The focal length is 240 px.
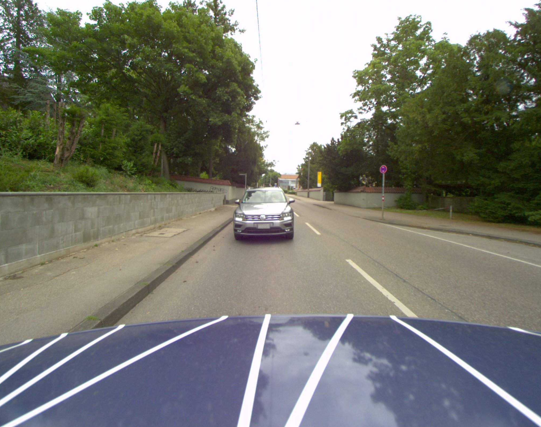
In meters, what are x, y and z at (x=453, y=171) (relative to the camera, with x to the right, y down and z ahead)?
(11.08, -2.58, 14.69)

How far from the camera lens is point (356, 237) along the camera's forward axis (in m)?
8.52

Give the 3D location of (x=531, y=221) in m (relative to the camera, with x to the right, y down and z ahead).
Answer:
(11.36, 0.30, 10.81)

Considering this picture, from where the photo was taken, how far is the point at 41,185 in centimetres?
614

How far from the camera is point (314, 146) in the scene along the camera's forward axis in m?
60.2

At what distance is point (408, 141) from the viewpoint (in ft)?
41.5

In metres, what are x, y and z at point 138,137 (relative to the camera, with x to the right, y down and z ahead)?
(-6.40, -3.68, 11.47)

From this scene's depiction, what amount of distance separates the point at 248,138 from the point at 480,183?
20.2m

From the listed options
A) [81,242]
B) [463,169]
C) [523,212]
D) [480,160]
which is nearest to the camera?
[81,242]

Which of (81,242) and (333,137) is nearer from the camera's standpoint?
(81,242)

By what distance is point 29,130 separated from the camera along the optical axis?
7670 millimetres

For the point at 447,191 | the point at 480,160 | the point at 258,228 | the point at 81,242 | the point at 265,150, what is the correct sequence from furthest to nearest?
the point at 265,150, the point at 447,191, the point at 480,160, the point at 258,228, the point at 81,242

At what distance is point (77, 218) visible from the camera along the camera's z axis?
498cm

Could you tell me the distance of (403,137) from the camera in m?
12.8

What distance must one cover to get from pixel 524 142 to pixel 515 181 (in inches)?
124

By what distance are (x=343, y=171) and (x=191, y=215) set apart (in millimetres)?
16792

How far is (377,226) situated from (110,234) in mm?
11004

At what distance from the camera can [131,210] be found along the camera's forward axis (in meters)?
6.89

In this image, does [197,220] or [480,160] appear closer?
[197,220]

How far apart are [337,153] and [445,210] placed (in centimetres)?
1034

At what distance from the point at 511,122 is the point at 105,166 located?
19.0m

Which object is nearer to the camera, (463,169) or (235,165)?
(463,169)

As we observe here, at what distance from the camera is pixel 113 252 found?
5713 mm
